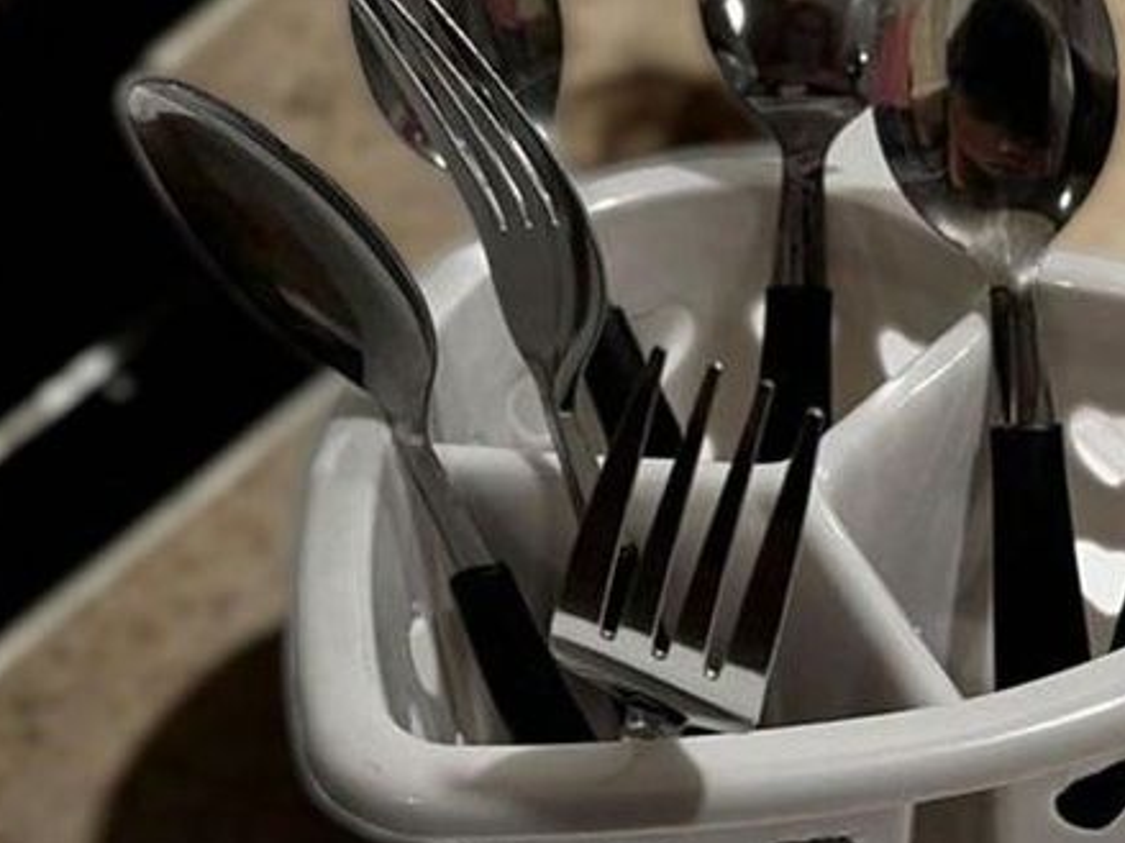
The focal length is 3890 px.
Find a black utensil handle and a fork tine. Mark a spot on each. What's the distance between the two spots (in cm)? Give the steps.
Black utensil handle: at (1034, 557), depth ≈ 59.3 cm
Fork tine: at (775, 559), depth ≈ 55.0 cm
Gap across the image ≈ 4.0 cm
Depth gap = 59.3 − 55.0 = 4.3 cm
Total distance = √(gap across the image² + depth gap²) = √(4.0² + 4.3²) = 5.9 cm
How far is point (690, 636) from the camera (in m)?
0.546
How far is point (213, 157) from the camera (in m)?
0.576
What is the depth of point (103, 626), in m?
0.850
